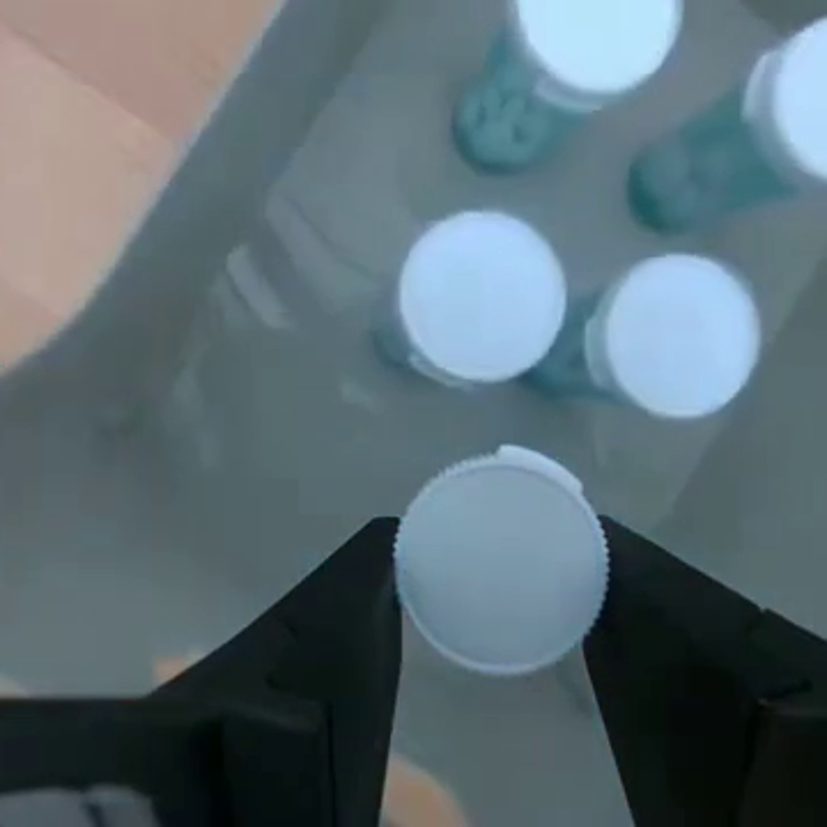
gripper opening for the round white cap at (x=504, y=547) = 2.5 centimeters
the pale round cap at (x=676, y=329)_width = 2.7 centimeters
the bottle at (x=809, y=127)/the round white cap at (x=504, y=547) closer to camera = the round white cap
